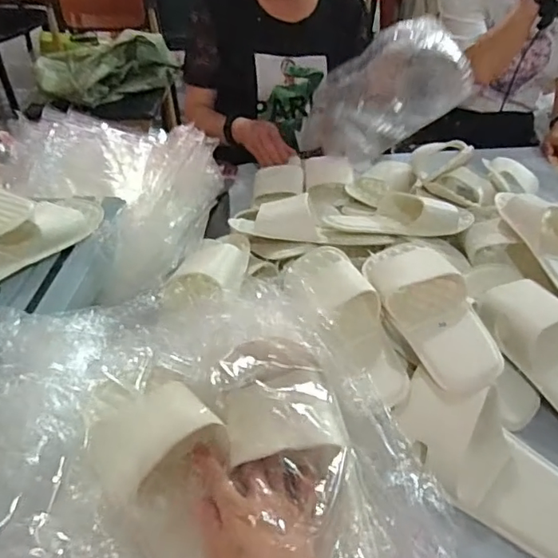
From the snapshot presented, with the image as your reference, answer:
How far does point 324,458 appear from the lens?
1.636ft

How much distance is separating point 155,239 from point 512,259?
49.7 centimetres

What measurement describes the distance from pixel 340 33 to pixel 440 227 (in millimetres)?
609

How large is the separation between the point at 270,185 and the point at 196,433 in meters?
0.585

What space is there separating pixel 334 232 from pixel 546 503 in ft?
1.389

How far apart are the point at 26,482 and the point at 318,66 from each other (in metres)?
0.953

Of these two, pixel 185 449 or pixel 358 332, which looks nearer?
pixel 185 449

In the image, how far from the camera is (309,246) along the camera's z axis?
717 millimetres

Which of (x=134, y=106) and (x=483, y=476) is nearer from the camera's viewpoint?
(x=483, y=476)

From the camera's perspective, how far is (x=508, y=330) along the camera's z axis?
1.999 ft

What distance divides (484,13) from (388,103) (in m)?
0.365

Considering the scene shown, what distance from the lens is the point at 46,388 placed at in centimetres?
53.8

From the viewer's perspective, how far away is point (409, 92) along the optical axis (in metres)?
0.876

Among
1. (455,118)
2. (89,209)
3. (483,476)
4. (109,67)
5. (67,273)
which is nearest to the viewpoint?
(483,476)

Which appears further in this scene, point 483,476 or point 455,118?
point 455,118

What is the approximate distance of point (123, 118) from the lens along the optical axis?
6.241 ft

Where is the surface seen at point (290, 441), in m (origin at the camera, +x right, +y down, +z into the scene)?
(0.012, 0.148, 0.494)

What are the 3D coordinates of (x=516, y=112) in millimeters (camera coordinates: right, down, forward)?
(556, -391, 1236)

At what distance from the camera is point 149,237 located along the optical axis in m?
0.770

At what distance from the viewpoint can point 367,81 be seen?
948mm

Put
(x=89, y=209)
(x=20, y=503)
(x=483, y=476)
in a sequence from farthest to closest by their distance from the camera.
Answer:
(x=89, y=209)
(x=483, y=476)
(x=20, y=503)

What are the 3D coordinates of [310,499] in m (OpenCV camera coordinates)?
(0.027, 0.190, 0.466)

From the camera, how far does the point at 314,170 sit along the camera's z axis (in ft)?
3.218
